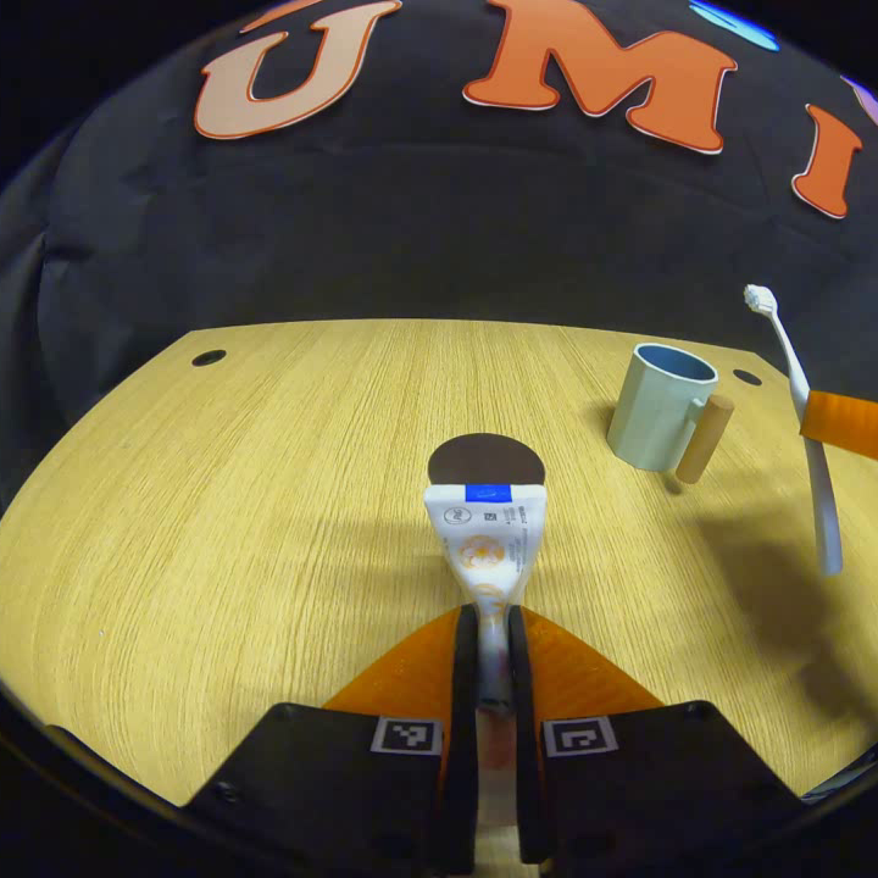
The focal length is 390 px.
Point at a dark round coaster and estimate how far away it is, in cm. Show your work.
Position in the image: (484, 460)
Opposite edges: (429, 459), (540, 459)
Size in the image = 540 − 429 = 111 px
Physical size ≈ 9.9 cm
Depth = focal length × physical size / size in the image = 390 × 9.9 / 111 = 34.8 cm
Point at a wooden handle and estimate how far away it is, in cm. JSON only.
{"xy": [703, 440], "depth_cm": 27.4}
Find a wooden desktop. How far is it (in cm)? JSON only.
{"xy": [195, 538], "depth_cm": 23.4}
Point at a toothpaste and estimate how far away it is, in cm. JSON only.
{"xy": [488, 538], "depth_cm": 14.2}
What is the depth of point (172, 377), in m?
0.431
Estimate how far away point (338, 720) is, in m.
0.061
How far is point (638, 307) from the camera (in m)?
0.612
